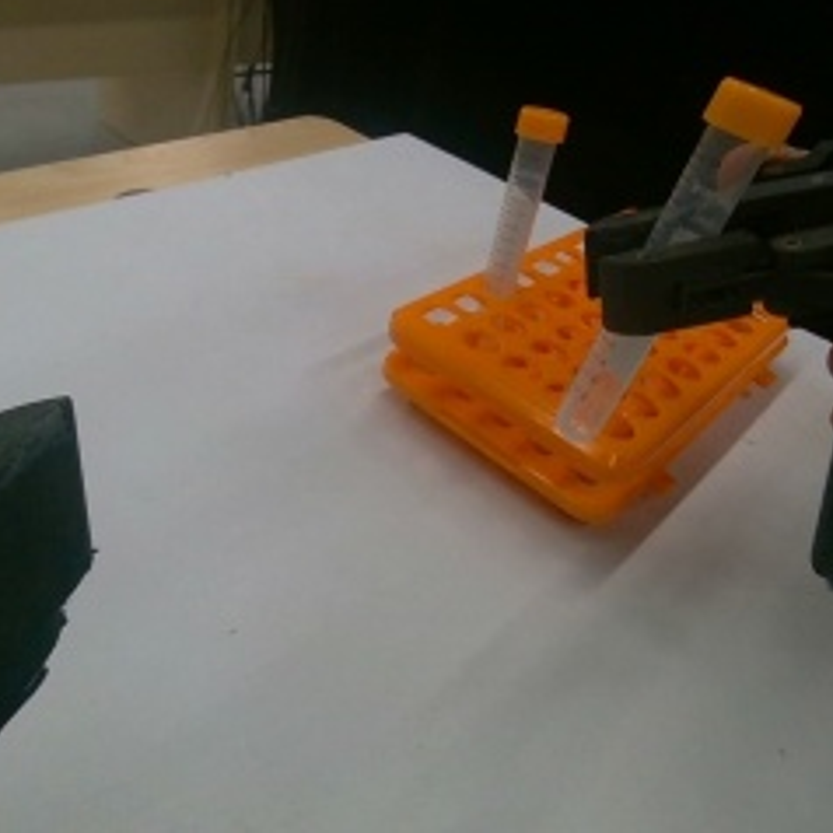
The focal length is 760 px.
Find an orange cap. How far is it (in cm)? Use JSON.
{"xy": [754, 113], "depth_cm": 18.4}
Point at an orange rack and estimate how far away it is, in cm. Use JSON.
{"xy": [488, 351], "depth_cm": 34.0}
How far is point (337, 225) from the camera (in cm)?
49.6
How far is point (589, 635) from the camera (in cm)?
28.0
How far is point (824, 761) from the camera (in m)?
0.257
